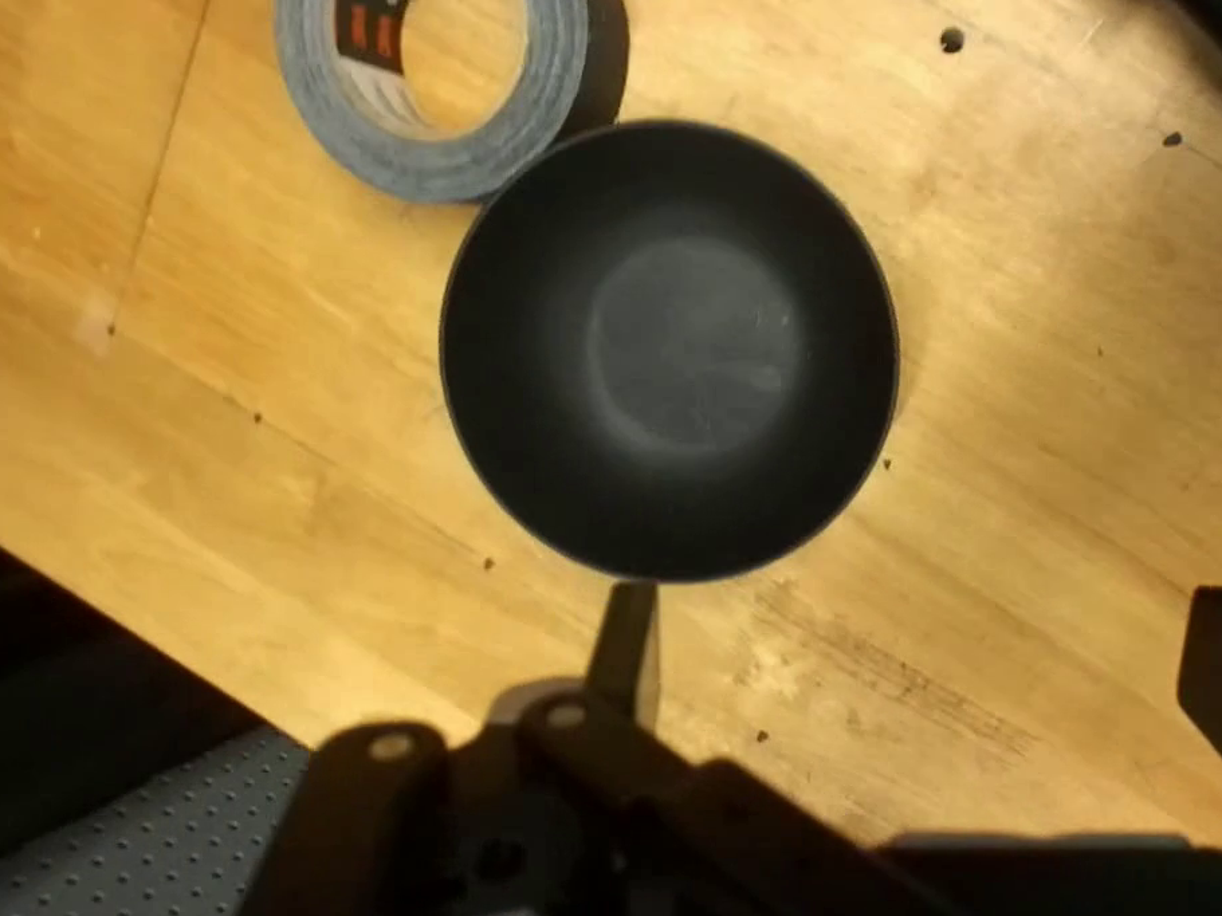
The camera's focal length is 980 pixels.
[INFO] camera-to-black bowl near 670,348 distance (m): 0.416
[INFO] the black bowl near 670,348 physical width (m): 0.168
